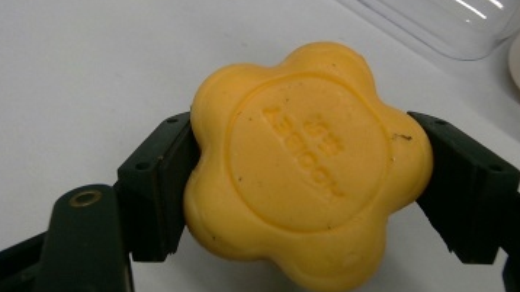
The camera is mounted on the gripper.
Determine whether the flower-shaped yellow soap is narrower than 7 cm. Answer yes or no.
yes
